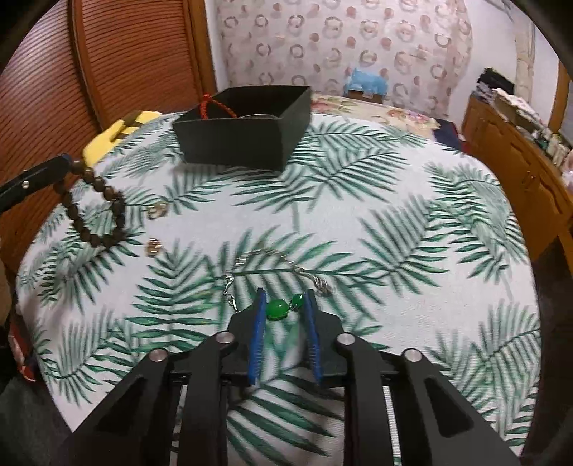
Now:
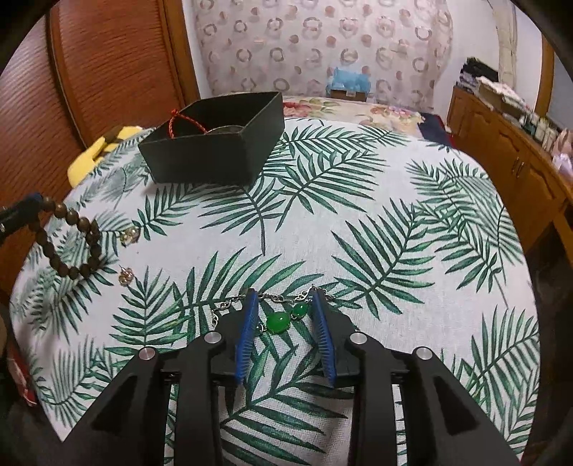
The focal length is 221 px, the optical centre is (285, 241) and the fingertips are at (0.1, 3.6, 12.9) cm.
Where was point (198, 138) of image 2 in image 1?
[234, 121]
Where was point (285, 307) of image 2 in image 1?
[317, 281]
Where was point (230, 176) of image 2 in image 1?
[263, 160]
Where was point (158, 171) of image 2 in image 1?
[189, 150]
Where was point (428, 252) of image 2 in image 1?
[443, 243]
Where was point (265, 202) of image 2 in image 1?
[296, 186]
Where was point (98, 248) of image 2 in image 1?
[123, 220]
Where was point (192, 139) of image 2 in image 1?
[227, 122]
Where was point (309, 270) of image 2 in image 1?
[340, 249]
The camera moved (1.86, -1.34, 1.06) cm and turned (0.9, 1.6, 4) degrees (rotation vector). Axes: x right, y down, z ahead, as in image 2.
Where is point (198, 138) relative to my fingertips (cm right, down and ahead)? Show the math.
In image 1: (234, 121)
Lens distortion: too large to triangulate
Depth ≈ 16.2 cm
Right of the camera ≈ -7.3 cm
Down from the camera ≈ -8.8 cm
From the fingertips = (right, down, depth) − fingertips = (-7.3, -8.8, 16.2) − (0.1, 3.6, 12.9) = (-7.4, -12.4, 3.3) cm
Between the fingers? no
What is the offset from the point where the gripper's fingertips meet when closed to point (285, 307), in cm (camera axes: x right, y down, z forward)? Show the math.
In image 1: (317, 281)
Lens distortion: small
With the camera's turn undone = (317, 281) rotated by (-0.9, -1.6, -4) degrees = (314, 282)
Disparity in x = 314 − 285 = 29 px
Pixels from centre = 314 − 285 = 29 px
Depth = (focal length × move right − pixels from centre × move ahead) ÷ disparity = (221 × 1.86 − 29 × 1.06) ÷ 29 = (411.06 − 30.74) ÷ 29 = 380.32 ÷ 29 = 13.1 cm
Right of the camera = (x − centre x) × depth ÷ focal length = (285 − 285) × 13.1 ÷ 221 = 0.0 cm
Down from the camera = (y − centre y) × depth ÷ focal length = (307 − 241) × 13.1 ÷ 221 = 3.9 cm
From the fingertips = (right, down, depth) − fingertips = (0.0, 3.9, 13.1) − (0.1, 3.6, 12.9) = (-0.1, 0.3, 0.2) cm
Between the fingers? yes
